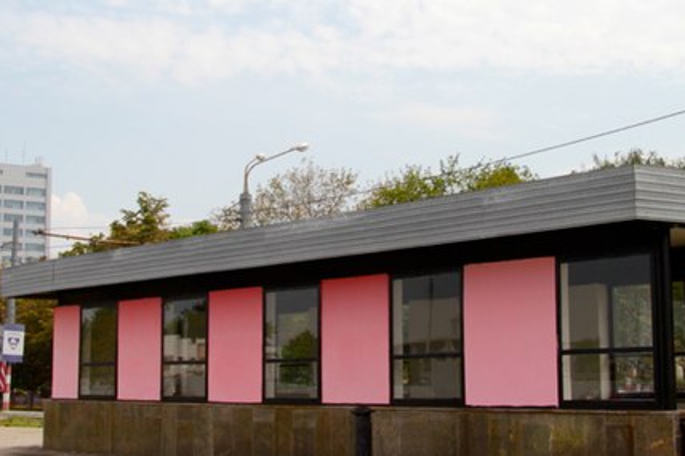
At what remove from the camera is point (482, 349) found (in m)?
17.1

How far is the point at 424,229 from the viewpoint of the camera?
17.2 metres

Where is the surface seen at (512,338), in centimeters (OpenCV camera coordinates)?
(225, 146, 1666)

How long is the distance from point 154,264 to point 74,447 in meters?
5.06

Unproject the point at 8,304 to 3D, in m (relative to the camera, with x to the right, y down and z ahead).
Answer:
(-13.41, 3.08, 51.72)

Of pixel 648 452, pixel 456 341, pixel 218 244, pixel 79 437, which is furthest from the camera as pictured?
pixel 79 437

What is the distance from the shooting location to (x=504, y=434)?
16325 mm

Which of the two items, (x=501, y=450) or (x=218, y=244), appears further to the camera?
(x=218, y=244)

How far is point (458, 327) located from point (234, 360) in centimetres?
534

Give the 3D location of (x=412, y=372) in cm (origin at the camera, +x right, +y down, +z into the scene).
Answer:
(101, 208, 1834)

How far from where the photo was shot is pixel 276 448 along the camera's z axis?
20268 millimetres

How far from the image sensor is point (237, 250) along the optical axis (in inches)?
813

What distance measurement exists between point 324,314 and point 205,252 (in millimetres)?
2722

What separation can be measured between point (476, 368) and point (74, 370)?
11.5m

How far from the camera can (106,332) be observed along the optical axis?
2508cm

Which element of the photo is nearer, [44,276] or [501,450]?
[501,450]

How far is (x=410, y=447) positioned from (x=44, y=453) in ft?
34.8

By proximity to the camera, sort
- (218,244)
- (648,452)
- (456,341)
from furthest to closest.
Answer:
(218,244), (456,341), (648,452)

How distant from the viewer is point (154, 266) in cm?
2264

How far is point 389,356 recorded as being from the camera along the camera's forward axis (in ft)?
60.9

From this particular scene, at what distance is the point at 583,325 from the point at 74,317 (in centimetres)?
1333

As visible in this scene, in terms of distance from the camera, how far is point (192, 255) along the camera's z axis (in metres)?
21.6

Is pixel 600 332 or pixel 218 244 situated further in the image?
pixel 218 244
